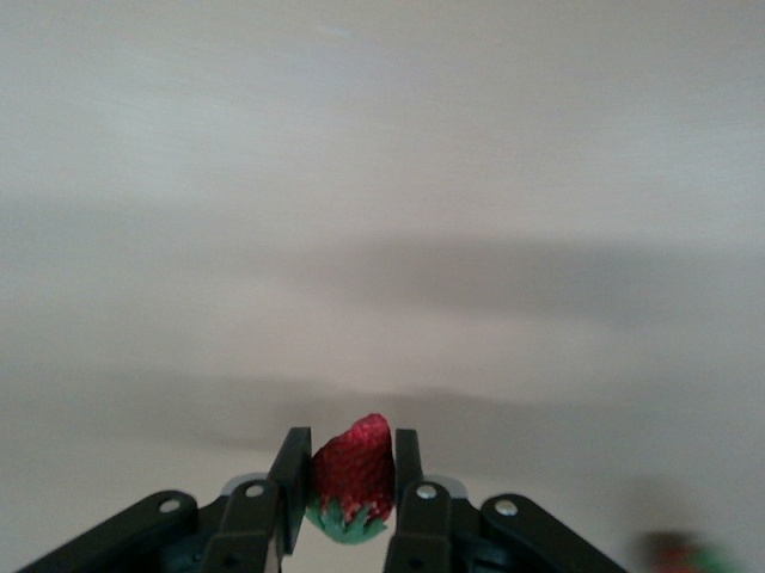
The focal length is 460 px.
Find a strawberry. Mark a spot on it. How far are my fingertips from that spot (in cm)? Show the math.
Where the fingertips would meet: pixel (355, 456), depth ≈ 16.4 cm
Strawberry: pixel (354, 473), depth ≈ 13.7 cm
Forward = object depth - fingertip depth = 13.7 - 16.4 = -2.7 cm
Right of the fingertips ≈ 0.2 cm
Down from the fingertips ≈ -0.5 cm
Straight-line distance = √(forward² + right² + down²) = √((-2.7)² + 0.2² + (-0.5)²) = 2.8 cm
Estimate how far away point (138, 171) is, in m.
0.188
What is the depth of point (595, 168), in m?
0.182
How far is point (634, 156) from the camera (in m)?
0.181
